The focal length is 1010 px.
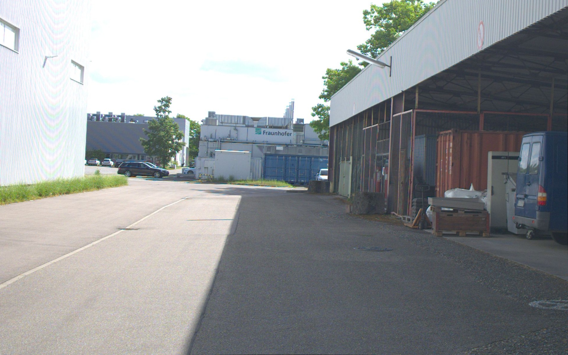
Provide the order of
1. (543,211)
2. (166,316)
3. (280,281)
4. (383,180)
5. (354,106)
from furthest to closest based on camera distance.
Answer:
(354,106), (383,180), (543,211), (280,281), (166,316)

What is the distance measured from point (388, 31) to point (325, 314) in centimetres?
5940

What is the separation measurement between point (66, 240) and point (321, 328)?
11.2 meters

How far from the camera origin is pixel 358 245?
19.8 meters

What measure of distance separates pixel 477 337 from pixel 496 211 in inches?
550

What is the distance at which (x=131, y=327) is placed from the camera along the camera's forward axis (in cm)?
951

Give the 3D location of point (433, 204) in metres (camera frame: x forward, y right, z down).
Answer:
(27.84, 4.16, 0.85)

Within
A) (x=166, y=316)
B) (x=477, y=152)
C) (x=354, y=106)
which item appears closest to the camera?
(x=166, y=316)

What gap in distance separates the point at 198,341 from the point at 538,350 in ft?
9.66

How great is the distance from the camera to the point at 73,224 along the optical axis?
2417 centimetres

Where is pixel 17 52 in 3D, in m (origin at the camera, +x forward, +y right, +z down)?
(40.05, -10.44, -4.77)

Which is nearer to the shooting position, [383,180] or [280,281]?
[280,281]

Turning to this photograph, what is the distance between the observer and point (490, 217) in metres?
22.8

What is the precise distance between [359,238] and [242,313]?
11.4m

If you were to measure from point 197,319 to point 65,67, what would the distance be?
41148 millimetres

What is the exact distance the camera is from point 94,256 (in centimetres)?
1676

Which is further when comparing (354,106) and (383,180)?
(354,106)

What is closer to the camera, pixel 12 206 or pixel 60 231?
pixel 60 231

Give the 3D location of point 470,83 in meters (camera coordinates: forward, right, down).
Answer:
(42.60, 7.90, -3.79)

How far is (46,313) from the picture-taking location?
34.0 ft

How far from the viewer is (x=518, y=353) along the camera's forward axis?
8.52 meters

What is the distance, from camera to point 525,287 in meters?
13.3

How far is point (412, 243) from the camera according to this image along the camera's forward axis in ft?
68.8
